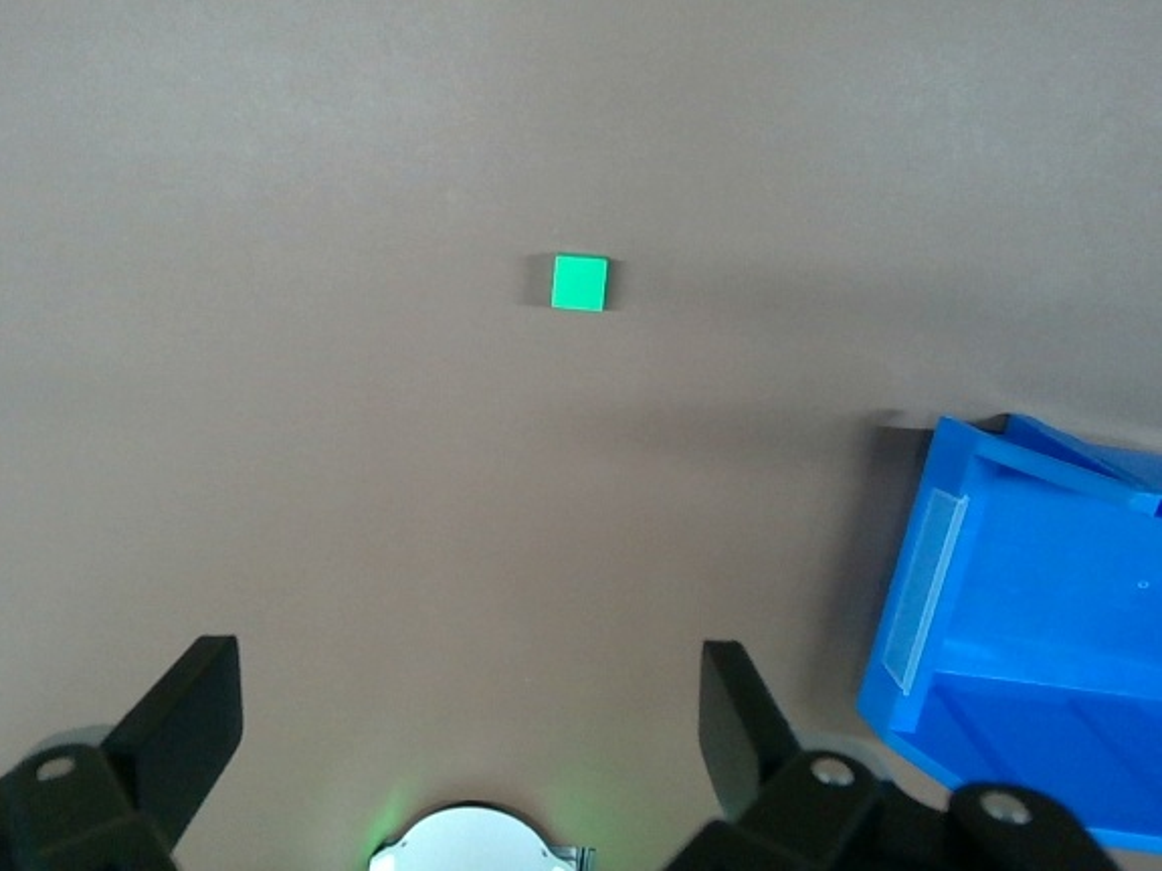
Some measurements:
Query: The green cube @ (581, 275) is how far from the camera? Use centimeters. Roughly is fine. Write numbers in words.
Result: fifty-four centimetres
Query: Quick check: the green cube @ (581, 275) wider than 1 centimetre?
Result: yes
Query: What's the camera's distance to the blue bin @ (1015, 659)? Use centimeters. Roughly is fine. Write numbers in words.
Result: sixty-two centimetres
Query: Next, the distance between the green cube @ (581, 275) and the blue bin @ (1015, 659). Use centimeters. Roughly is fine. Write numbers in words.
Result: forty-seven centimetres
